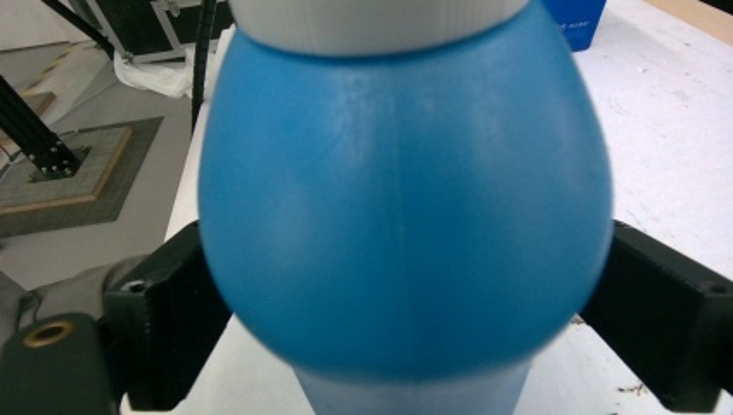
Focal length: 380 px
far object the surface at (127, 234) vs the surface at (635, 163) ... surface at (127, 234)
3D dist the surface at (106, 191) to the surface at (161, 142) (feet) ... 0.9
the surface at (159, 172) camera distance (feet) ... 4.4
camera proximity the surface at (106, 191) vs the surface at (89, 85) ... surface at (106, 191)
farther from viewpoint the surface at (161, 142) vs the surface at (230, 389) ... surface at (161, 142)
